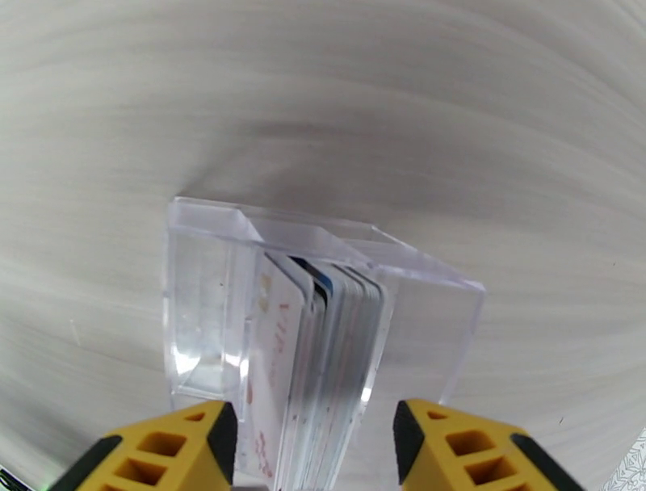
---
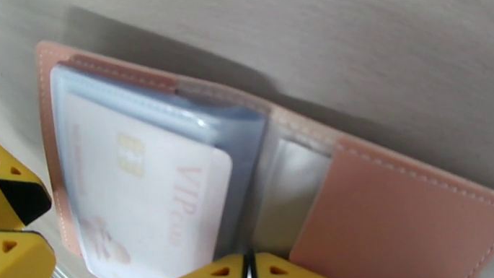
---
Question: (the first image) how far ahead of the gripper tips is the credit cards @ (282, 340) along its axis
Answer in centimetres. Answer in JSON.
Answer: {"estimate_cm": 1.4}

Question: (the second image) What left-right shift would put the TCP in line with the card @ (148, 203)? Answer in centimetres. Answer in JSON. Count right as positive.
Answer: {"right_cm": -3.1}

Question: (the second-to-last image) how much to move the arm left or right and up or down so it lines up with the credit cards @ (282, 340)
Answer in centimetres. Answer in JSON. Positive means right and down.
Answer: {"right_cm": -1.3, "down_cm": -1.9}

